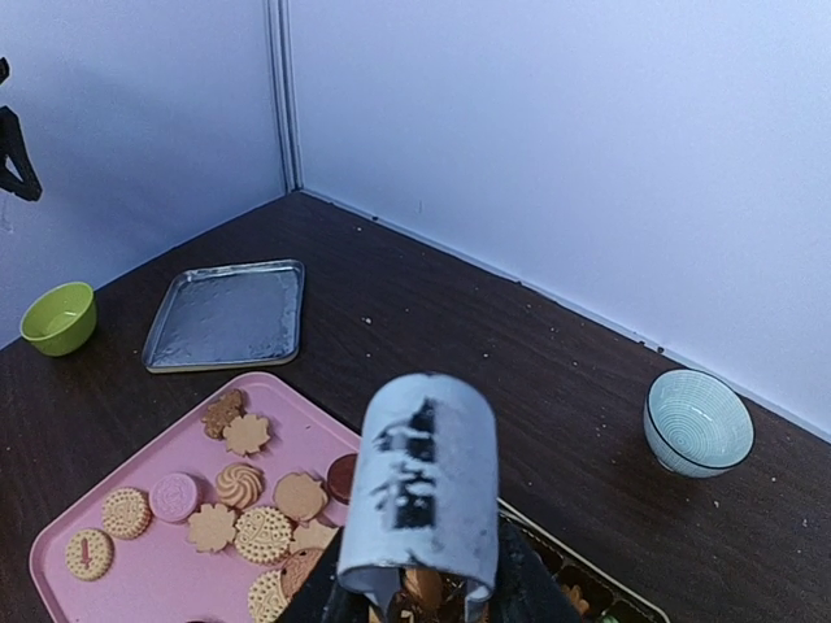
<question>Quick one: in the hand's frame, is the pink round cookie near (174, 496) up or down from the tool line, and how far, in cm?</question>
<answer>17.0 centimeters down.</answer>
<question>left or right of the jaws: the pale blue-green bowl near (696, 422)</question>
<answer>Right.</answer>
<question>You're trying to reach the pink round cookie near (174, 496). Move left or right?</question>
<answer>Left.</answer>
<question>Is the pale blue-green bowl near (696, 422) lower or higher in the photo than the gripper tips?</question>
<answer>Higher.</answer>
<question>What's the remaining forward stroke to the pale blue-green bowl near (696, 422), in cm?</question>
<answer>Around 21.9 centimeters.</answer>
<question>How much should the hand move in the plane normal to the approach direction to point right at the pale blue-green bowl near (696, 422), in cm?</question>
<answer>25.9 centimeters right, 15.4 centimeters down.</answer>
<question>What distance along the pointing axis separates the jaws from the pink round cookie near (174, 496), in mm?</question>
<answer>Around 146 millimeters.</answer>
